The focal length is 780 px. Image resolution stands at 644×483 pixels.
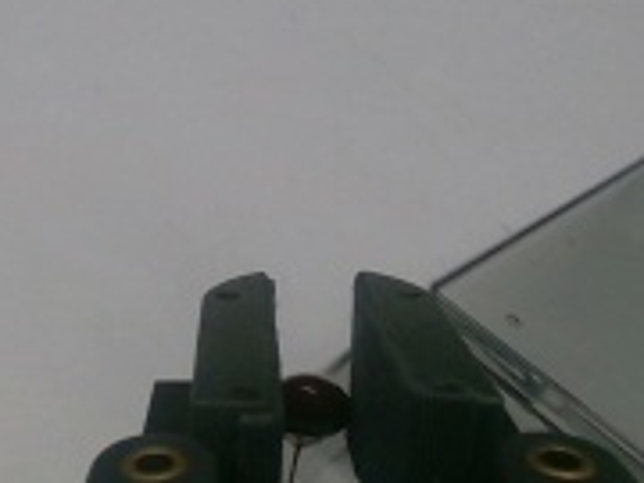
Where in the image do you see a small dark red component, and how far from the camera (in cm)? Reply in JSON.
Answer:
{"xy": [313, 402], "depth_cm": 9.6}

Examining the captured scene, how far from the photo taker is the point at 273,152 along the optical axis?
0.793ft

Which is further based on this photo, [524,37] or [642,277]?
[524,37]

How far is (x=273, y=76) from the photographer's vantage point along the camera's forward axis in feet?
0.864

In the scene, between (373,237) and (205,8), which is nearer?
(373,237)

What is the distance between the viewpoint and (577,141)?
254 mm

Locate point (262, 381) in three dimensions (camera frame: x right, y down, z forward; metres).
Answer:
(-0.006, 0.015, 0.081)

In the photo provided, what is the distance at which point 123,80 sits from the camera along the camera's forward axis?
0.844 feet

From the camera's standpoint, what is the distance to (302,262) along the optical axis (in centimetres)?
21.5

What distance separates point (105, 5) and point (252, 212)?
114 millimetres

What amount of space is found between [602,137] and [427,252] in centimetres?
7.6

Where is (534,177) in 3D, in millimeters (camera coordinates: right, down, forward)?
(62, -19, 243)

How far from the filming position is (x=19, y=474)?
6.66 inches

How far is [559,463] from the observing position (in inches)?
2.92

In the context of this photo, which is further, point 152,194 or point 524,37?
point 524,37

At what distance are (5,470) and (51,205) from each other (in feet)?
0.269

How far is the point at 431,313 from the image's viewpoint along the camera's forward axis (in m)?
0.097

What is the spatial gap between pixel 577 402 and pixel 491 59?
13.0 centimetres
